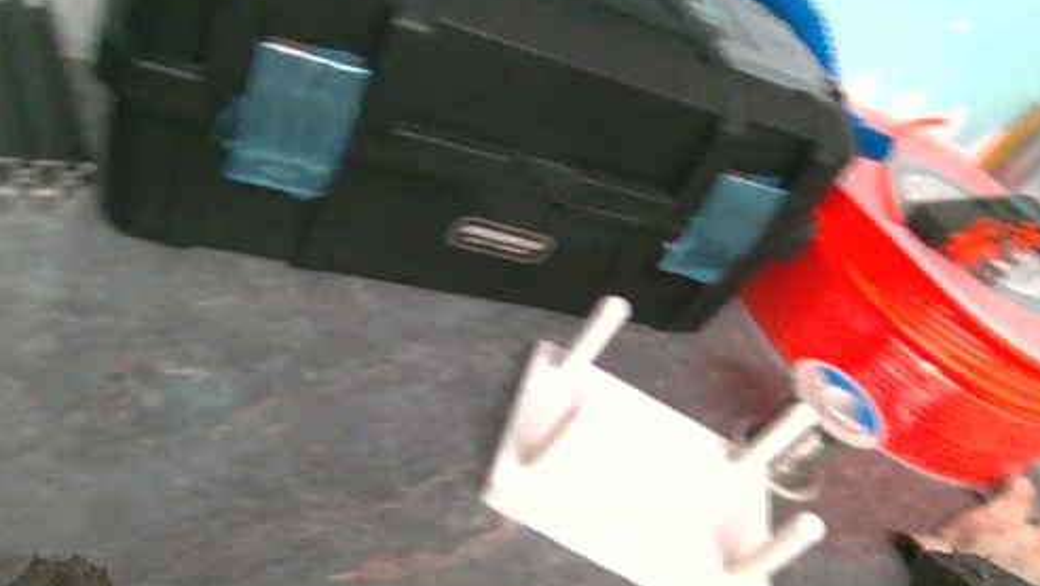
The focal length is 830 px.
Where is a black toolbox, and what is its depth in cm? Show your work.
Pixel: (514, 111)
Edges: (106, 24), (852, 152)
Size in the image = sqrt((852 - 106)**2 + (152 - 24)**2) = 757 px
Real size ~ 39.6 cm
Depth = focal length * real size / size in the image = 830 * 39.6 / 757 = 43.4 cm
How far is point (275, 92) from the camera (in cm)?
36.0
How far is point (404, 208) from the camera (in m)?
0.438
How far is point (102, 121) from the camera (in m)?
0.486
